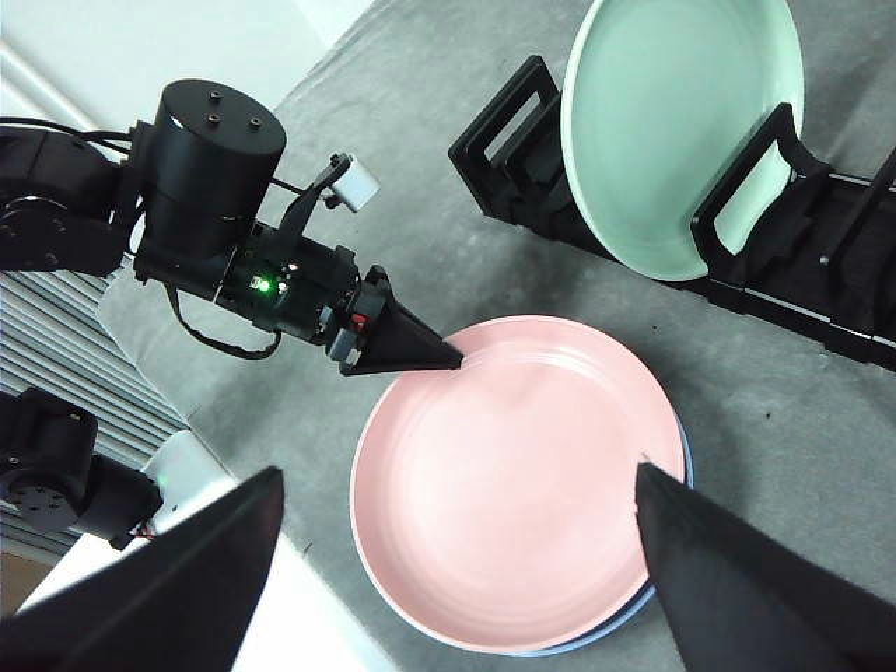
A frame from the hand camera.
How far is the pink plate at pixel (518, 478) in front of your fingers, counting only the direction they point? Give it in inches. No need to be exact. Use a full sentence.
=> Along the gripper's pointing direction, the pink plate at pixel (518, 478) lies ahead of the fingertips by 10 inches.
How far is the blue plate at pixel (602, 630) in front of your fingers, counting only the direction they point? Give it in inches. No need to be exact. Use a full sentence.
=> Along the gripper's pointing direction, the blue plate at pixel (602, 630) lies ahead of the fingertips by 6 inches.
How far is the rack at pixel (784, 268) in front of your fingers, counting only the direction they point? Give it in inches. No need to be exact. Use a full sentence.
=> Along the gripper's pointing direction, the rack at pixel (784, 268) lies ahead of the fingertips by 12 inches.
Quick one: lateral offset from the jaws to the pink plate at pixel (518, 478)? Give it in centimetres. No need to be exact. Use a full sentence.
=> I need to move sideways to line up with the pink plate at pixel (518, 478), and the move is 4 centimetres right.
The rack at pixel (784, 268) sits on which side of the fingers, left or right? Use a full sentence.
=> Relative to the gripper, the rack at pixel (784, 268) is on the right.
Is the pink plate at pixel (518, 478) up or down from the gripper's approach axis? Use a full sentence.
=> To aim directly at the pink plate at pixel (518, 478), the end effector must shift, in its own frame, down.
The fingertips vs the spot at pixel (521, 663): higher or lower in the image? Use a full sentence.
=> In the image, the fingertips appear higher than the spot at pixel (521, 663).
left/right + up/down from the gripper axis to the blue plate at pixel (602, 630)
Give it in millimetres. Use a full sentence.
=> The in-plane displacement from the gripper axis to the blue plate at pixel (602, 630) amounts to 75 millimetres right and 195 millimetres down.
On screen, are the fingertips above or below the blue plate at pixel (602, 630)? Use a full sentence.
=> The fingertips appear above the blue plate at pixel (602, 630) in the picture.
